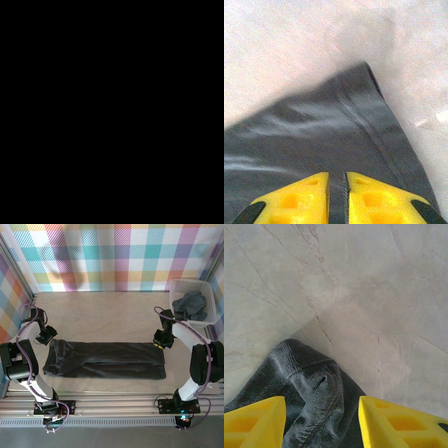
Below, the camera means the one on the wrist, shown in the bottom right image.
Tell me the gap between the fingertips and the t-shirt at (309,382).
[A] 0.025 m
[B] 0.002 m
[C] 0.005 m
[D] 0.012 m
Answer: [A]
